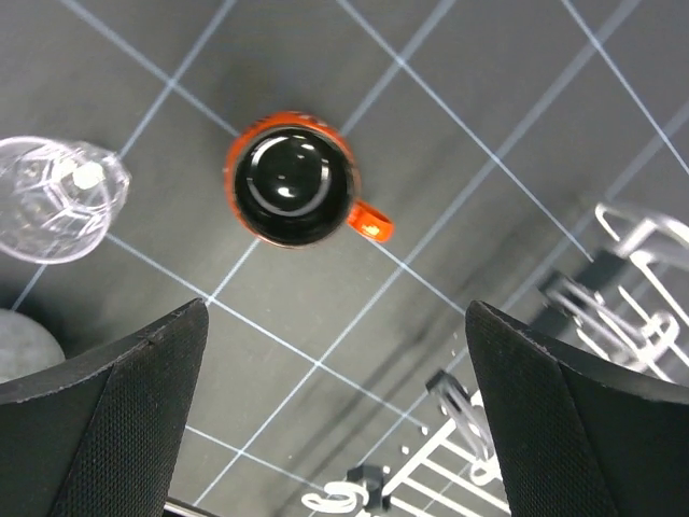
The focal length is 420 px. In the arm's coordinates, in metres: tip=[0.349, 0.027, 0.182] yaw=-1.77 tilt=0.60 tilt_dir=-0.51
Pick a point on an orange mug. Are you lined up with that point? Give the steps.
Orange mug: pixel (293, 180)
Going straight down, the gripper lands at: (296, 231)
Offset right in the picture ≈ 0.002 m
Offset up in the picture ≈ 0.028 m
Picture right, in the arm's axes = (cos(yaw), sin(yaw)) = (cos(-1.77), sin(-1.77)) = (-0.198, -0.980)
Picture up, in the arm's axes = (-sin(yaw), cos(yaw)) = (0.980, -0.198)
Move = offset right × picture right + offset up × picture up = 0.002 × (-0.198, -0.980) + 0.028 × (0.980, -0.198) = (0.027, -0.008) m
Target = tip + move = (0.349, 0.027) + (0.027, -0.008) = (0.376, 0.019) m
Distance to move = √(0.027² + (-0.008)²) = 0.028 m
Lined up (within 0.02 m)? 0.028 ≥ 0.02, so no
